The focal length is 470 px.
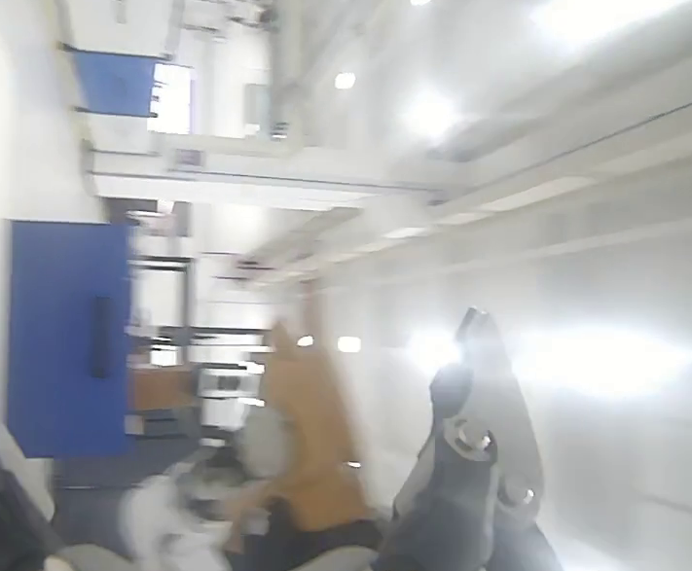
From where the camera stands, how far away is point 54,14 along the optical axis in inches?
142.83

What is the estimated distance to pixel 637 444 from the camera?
5.53 meters

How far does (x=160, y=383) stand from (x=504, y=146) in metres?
7.28

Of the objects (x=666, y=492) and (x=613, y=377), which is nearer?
(x=666, y=492)

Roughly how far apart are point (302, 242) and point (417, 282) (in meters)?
2.30

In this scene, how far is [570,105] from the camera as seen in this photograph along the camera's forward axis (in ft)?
21.60

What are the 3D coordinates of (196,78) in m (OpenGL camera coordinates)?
(-2.185, 3.128, -6.686)

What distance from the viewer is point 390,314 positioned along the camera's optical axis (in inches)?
314.41

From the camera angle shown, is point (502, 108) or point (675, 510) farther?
point (502, 108)

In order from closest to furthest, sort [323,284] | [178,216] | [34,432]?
[34,432]
[178,216]
[323,284]

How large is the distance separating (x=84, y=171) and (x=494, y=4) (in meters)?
5.53

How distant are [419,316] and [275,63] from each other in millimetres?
4394

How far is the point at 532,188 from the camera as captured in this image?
22.305 ft

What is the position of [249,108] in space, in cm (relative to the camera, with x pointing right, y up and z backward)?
(-143.7, 272.5, -704.6)

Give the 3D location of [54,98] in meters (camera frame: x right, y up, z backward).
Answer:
(-2.915, 1.943, -4.201)

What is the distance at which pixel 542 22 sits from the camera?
5.55 meters

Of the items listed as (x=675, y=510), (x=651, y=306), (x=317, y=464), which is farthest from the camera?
(x=651, y=306)

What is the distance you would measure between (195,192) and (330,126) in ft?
8.12

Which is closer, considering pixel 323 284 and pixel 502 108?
pixel 502 108

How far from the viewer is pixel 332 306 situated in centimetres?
872.8

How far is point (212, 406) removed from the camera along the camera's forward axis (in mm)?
493

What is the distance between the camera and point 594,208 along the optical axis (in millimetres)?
6697

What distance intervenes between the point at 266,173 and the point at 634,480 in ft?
19.13
